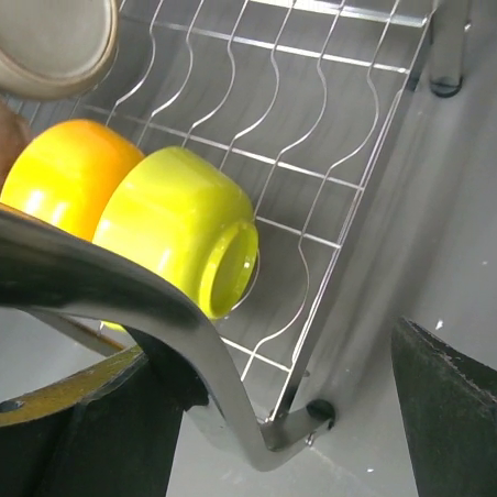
Which direction must the cream-white bowl at column 45, row 50 be moved, horizontally, to be centred in the photograph? -> Right.
Compared to the yellow-green bowl at column 177, row 217, does the cream-white bowl at column 45, row 50 lie to the left or the right in this wrist-camera image? -> Left.
Up or down in the image: which way must the yellow-green bowl at column 177, row 217 move to reach the cream-white bowl at column 45, row 50? -> Up.
